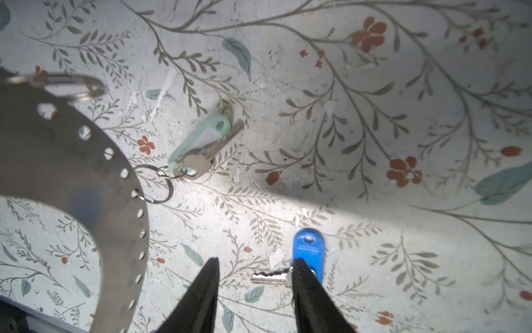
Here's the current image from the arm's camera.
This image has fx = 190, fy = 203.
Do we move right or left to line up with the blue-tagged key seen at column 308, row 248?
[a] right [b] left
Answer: a
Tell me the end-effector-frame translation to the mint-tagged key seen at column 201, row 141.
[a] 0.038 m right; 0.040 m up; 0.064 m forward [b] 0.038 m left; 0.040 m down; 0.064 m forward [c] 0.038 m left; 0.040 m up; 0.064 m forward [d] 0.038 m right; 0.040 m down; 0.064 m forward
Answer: c
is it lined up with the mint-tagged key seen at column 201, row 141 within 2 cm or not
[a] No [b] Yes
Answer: a
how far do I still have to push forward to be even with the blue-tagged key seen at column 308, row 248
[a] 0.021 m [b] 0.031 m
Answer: b
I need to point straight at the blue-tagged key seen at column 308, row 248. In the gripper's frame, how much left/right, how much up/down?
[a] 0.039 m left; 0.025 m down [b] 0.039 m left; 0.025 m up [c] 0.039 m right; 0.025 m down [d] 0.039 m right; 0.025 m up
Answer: c
